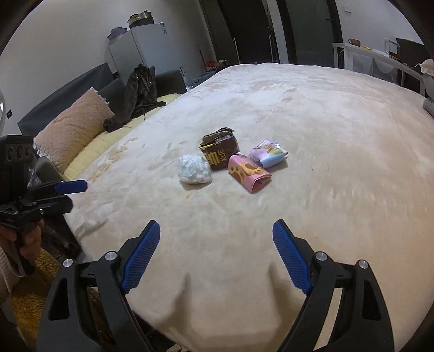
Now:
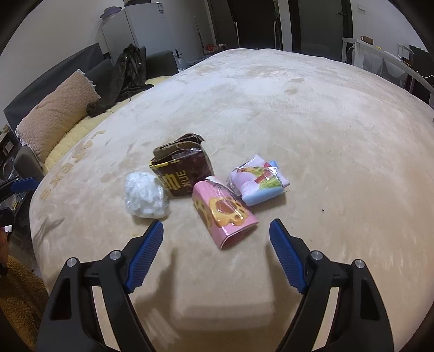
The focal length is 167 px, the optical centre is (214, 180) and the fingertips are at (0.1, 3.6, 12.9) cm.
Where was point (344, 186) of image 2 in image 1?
[327, 155]
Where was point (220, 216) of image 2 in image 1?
[249, 170]
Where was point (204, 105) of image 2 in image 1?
[222, 114]
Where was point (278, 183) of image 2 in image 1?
[280, 152]
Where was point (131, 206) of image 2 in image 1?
[188, 173]
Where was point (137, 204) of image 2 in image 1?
[192, 171]
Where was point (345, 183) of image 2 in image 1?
[328, 153]
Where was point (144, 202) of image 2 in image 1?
[197, 170]
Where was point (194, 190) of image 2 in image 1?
[229, 161]
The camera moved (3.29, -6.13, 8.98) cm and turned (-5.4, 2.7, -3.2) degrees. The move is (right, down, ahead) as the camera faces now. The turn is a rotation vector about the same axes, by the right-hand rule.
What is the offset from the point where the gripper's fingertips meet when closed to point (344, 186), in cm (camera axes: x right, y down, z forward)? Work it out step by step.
In image 1: (327, 155)
Lens distortion: too large to triangulate
Depth by eye ≈ 15.0 cm
Right of the camera ≈ 15.0 cm
Down from the camera ≈ 0.8 cm
From the fingertips = (right, down, depth) - fingertips = (15.0, 0.8, 15.0) - (0.1, 3.6, 12.9) = (14.9, -2.8, 2.1) cm
Between the fingers? no
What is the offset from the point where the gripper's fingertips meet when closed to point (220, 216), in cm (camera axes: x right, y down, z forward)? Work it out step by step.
In image 1: (249, 170)
Lens distortion: small
With the camera's turn undone = (249, 170) rotated by (5.4, -2.7, 3.2) degrees = (242, 156)
Parallax in y = 156 - 216 = -60 px
Pixels from centre = 156 - 180 = -24 px
Depth = (focal length * move down - pixels from centre * move ahead) / parallax = (167 * (-6.13) - (-24) * 8.98) / (-60) = (-1023.71 - (-215.52)) / (-60) = -808.19 / (-60) = 13.5 cm
Right of the camera = (x - centre x) * depth / focal length = (220 - 214) * 13.5 / 167 = 0.5 cm
Down from the camera = (y - centre y) * depth / focal length = (216 - 180) * 13.5 / 167 = 2.9 cm
From the fingertips = (right, down, depth) - fingertips = (0.5, 2.9, 13.5) - (0.1, 3.6, 12.9) = (0.4, -0.7, 0.6) cm
Between the fingers? maybe
